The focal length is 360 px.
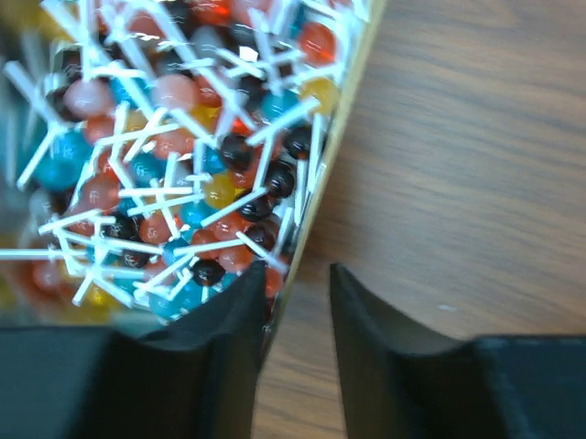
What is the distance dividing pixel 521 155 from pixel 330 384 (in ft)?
0.47

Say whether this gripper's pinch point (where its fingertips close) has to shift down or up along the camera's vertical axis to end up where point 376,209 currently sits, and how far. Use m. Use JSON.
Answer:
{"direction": "up", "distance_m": 0.025}

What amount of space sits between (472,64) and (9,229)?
20.2 cm

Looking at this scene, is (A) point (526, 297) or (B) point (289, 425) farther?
(B) point (289, 425)

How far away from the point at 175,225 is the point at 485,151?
0.432ft

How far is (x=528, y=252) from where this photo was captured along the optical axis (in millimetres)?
160

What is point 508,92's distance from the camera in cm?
13.8

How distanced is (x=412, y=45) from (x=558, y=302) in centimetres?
13.5

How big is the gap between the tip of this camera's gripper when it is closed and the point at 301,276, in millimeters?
21

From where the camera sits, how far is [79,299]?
16.4cm

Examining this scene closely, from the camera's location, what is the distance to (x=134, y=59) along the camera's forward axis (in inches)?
5.19

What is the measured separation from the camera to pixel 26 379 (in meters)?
0.03

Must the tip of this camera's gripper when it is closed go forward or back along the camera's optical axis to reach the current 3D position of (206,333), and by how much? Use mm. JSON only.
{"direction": "back", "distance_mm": 71}

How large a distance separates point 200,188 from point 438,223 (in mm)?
102

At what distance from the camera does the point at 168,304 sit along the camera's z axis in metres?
0.16

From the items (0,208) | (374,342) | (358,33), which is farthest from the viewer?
(0,208)

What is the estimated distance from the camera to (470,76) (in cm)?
13.7

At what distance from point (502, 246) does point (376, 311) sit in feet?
0.32

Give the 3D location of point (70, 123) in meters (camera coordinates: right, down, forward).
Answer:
(-0.092, -0.040, 0.142)

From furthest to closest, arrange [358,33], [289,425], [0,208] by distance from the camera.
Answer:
[289,425] → [0,208] → [358,33]

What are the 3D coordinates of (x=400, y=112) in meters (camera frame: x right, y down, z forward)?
(0.040, -0.045, 0.143)

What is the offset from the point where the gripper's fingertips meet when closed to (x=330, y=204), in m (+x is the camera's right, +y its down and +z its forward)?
(0.015, -0.027, 0.008)

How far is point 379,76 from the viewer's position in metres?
0.14

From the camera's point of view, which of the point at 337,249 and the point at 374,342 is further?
the point at 337,249

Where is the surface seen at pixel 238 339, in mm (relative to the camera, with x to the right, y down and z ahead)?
(-13, 25, 77)

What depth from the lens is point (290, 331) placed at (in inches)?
7.09
